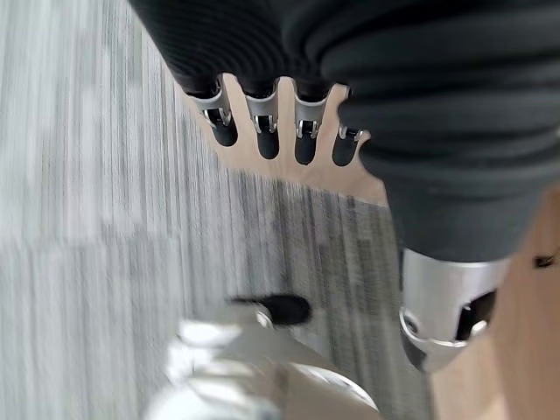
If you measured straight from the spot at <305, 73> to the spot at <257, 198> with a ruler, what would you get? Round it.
Just about 53 centimetres.
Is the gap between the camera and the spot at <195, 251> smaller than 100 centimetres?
yes
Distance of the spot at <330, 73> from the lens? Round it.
Roughly 6 centimetres.
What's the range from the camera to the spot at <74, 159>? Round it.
60 centimetres.
